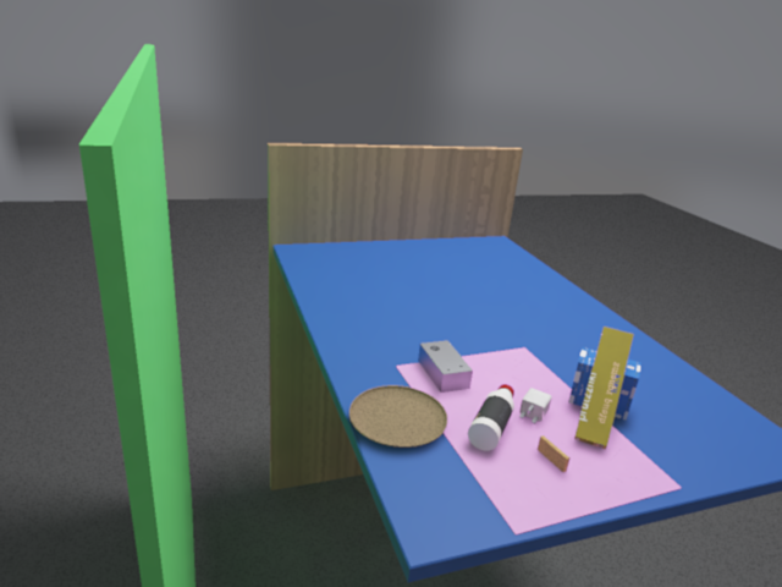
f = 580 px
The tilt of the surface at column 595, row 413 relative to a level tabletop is 40°.
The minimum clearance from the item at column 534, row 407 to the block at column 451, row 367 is 0.101 metres.
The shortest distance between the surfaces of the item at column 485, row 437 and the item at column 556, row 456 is 0.055 metres.
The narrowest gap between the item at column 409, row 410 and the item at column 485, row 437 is 0.038 metres.
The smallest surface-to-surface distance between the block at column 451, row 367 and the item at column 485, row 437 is 0.054 metres.
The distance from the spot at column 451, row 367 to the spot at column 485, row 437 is 0.181 metres.
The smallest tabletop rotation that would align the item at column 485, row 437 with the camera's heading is 23°.
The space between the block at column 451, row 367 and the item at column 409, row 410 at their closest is 0.035 metres.
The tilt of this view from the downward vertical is 65°.
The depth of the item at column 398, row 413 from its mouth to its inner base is 0.010 metres.
